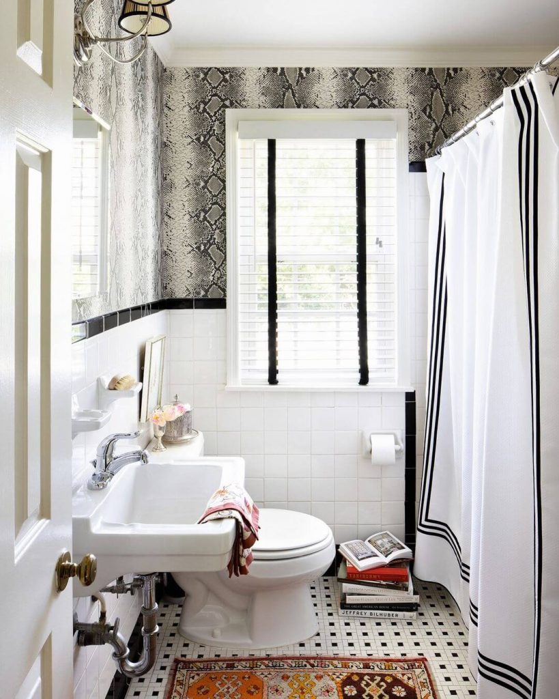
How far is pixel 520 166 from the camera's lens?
70.2 inches

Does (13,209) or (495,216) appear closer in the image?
(13,209)

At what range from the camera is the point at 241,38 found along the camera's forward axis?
108 inches

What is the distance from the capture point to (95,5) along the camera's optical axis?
1.82 metres

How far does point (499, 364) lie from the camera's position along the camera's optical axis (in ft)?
6.16

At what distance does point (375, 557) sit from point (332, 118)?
213cm

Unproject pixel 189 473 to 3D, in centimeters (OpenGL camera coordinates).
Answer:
(-32, -43, -207)

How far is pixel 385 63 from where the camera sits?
2.90 metres

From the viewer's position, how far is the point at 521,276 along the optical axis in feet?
6.00

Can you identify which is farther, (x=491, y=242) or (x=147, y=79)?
(x=147, y=79)

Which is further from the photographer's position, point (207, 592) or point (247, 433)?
point (247, 433)

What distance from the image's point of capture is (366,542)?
2896 millimetres

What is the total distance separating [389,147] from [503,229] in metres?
1.27

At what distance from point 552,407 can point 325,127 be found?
1.85 meters

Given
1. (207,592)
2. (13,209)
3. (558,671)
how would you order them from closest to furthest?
(13,209), (558,671), (207,592)

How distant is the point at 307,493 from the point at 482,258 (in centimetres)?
150

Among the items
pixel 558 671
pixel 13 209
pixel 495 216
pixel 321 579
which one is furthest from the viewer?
pixel 321 579

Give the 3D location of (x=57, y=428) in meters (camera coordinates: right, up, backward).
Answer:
(-0.35, -0.12, -0.93)

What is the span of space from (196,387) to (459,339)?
130 cm

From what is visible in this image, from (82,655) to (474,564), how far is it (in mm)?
1290

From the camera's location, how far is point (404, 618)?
2.63 metres

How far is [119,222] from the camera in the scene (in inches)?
83.7

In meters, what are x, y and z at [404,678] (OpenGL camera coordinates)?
(0.46, -1.22, -2.20)
